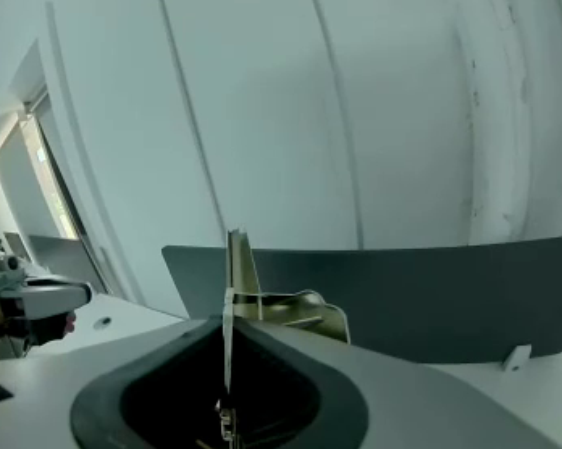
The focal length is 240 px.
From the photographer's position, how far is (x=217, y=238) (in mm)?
591

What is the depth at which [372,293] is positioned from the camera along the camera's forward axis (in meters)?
0.383

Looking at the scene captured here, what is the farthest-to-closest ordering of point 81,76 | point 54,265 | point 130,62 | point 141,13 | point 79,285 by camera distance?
point 54,265 → point 81,76 → point 130,62 → point 141,13 → point 79,285

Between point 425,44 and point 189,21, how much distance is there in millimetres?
434

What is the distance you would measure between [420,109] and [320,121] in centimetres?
16.7

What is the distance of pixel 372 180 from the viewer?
0.429m

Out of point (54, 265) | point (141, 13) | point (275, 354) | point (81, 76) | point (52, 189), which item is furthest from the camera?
point (52, 189)

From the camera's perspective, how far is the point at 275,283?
43.3 centimetres

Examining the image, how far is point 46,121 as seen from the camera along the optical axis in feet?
2.997

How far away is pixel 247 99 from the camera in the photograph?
0.420 m

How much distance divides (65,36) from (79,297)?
32.87 inches

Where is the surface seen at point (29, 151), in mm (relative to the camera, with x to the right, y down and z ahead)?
(-1544, -434, 964)

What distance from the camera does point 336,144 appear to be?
1.373ft

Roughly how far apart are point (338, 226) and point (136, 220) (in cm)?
58.5

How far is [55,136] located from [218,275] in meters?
1.366

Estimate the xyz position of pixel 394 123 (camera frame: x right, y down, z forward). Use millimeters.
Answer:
(193, -160, 377)

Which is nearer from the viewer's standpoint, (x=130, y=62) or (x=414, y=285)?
(x=414, y=285)

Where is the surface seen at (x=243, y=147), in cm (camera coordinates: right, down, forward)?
(-7.3, -15.4, 46.7)

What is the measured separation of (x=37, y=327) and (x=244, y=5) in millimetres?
610

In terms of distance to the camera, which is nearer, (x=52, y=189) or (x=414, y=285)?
(x=414, y=285)

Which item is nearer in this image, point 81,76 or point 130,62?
point 130,62

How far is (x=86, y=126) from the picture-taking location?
1.858 ft

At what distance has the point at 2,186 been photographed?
1401mm
